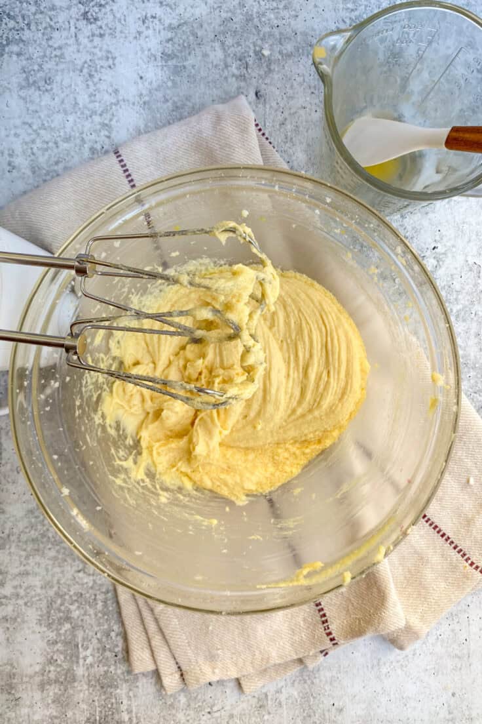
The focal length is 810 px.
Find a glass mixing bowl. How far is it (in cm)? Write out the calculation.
Pixel: (328, 485)
Edges: (97, 564), (400, 239)
Span in the image = √((400 − 97)² + (564 − 239)²) = 444 px
Real span ≈ 27.2 cm
Distance = focal length × real span / span in the image = 810 × 27.2 / 444 = 49.6 cm
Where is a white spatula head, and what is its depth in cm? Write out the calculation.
Pixel: (389, 139)
Edges: (343, 141), (446, 137)
Span in the image = √((446 − 343)² + (141 − 137)²) = 103 px
Real span ≈ 6.2 cm
Distance = focal length × real span / span in the image = 810 × 6.2 / 103 = 48.8 cm
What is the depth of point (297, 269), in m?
0.520
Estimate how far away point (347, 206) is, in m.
0.485
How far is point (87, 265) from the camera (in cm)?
43.4
